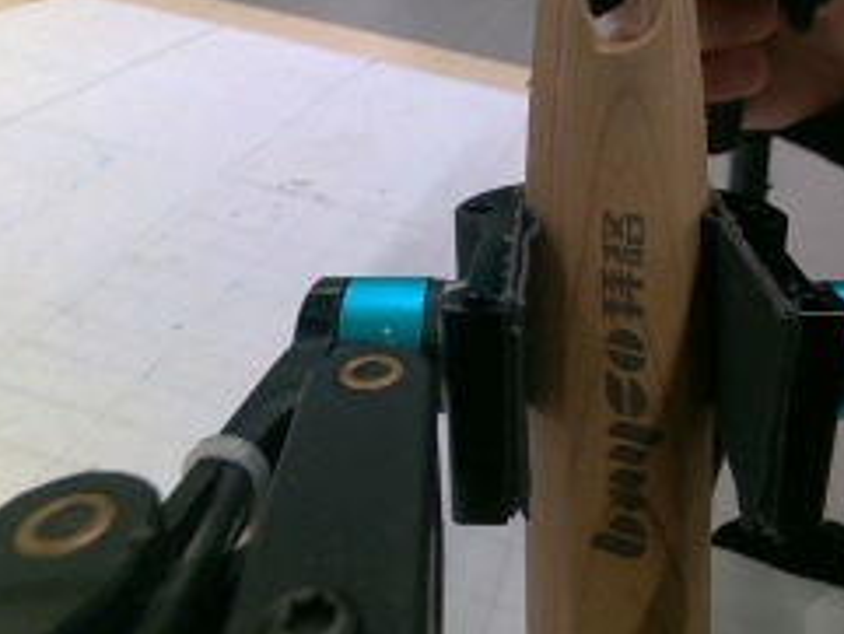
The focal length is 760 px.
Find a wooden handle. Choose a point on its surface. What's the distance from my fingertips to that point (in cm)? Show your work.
Where the fingertips would meet: at (604, 267), depth ~ 11.4 cm
Wooden handle: at (621, 253), depth ~ 8.2 cm
Ahead = object depth - fingertip depth = 8.2 - 11.4 = -3.2 cm
Right of the fingertips ~ -0.1 cm
Down from the fingertips ~ -0.3 cm
Distance = sqrt(ahead**2 + right**2 + down**2) = sqrt((-3.2)**2 + (-0.1)**2 + (-0.3)**2) = 3.2 cm
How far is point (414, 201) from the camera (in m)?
0.398
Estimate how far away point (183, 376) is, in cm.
27.2
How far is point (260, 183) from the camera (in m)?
0.390
